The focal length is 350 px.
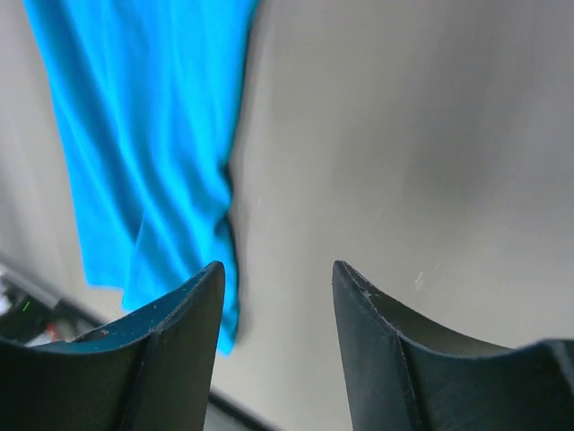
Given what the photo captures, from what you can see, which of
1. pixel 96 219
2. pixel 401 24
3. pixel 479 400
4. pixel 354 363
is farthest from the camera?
pixel 96 219

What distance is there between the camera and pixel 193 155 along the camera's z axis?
0.233 meters

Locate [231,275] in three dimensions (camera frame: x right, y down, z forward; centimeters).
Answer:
(-4.2, 4.3, 27.0)

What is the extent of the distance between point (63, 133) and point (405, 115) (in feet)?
0.937

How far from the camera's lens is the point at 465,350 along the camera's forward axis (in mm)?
61

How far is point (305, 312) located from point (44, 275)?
44.8cm

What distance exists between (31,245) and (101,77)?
1.155 feet

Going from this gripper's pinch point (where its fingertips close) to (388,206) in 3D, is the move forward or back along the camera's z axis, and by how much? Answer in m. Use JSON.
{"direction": "forward", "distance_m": 0.040}

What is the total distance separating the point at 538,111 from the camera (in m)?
0.139

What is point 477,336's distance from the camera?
0.198 metres

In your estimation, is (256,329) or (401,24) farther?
(256,329)

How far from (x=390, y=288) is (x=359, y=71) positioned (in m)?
0.125

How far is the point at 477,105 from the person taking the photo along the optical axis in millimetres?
149

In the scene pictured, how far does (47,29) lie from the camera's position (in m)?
0.240

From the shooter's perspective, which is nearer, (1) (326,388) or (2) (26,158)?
(1) (326,388)

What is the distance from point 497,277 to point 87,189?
1.087 ft

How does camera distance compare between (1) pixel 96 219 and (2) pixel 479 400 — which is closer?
(2) pixel 479 400

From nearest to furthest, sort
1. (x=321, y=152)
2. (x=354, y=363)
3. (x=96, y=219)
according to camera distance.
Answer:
(x=354, y=363), (x=321, y=152), (x=96, y=219)

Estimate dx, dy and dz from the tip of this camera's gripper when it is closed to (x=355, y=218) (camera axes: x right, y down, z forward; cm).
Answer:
(4.3, -2.0, 5.4)

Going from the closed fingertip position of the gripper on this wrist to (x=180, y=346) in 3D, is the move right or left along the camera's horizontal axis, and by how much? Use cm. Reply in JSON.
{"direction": "left", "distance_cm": 2.2}

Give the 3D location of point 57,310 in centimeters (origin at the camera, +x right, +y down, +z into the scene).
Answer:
(-35.0, 14.0, 53.2)

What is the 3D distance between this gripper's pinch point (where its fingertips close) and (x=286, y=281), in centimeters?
10.9

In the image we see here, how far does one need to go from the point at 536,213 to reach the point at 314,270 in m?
0.129

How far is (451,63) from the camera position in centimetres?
14.6

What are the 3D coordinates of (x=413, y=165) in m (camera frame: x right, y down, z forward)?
(0.063, -0.026, 0.173)

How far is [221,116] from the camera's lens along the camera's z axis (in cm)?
20.5

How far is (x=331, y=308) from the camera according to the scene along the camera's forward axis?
24.5 centimetres
